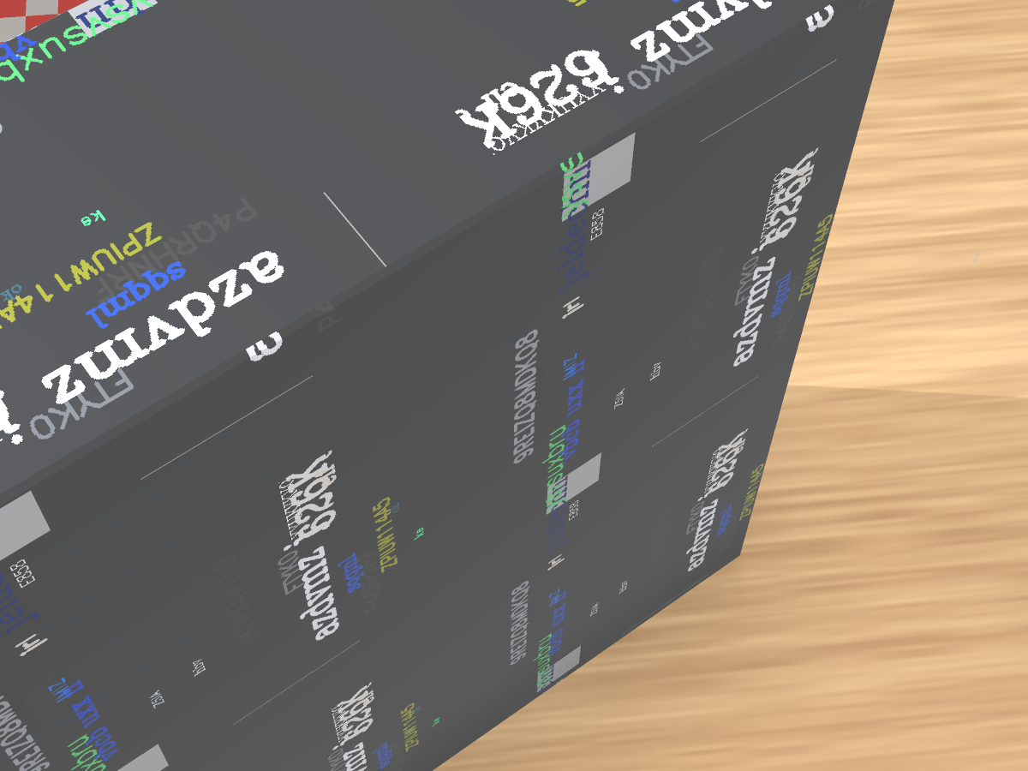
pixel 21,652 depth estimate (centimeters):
23
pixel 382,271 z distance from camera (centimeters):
21
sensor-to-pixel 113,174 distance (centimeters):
22
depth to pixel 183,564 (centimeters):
24
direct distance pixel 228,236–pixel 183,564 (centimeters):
5
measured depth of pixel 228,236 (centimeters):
22
